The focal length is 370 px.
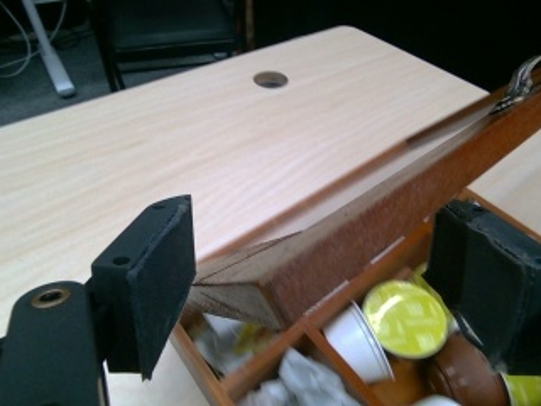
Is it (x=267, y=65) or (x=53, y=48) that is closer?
(x=267, y=65)

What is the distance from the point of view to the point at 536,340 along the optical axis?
0.068 m

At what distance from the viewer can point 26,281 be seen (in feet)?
0.961

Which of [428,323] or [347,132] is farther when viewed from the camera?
[347,132]

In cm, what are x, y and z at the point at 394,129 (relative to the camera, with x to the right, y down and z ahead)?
(15.6, -9.2, 45.5)

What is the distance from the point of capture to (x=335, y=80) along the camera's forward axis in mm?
530

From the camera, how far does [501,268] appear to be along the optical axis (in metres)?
0.071

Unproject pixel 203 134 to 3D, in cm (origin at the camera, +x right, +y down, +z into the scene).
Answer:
(-7.7, -8.0, 43.0)

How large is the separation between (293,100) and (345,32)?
25.0 cm

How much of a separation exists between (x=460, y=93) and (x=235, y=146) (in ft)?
1.129

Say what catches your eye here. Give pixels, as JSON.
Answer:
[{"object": "metal clasp", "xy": [528, 76]}]

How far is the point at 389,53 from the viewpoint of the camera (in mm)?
600

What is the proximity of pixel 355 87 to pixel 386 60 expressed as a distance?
109mm

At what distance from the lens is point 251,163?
39.9 centimetres

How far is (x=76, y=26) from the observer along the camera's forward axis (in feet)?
6.483

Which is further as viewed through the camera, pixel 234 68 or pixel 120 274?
pixel 234 68

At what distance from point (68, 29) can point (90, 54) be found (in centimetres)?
29.8

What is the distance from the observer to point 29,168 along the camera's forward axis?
38.0cm
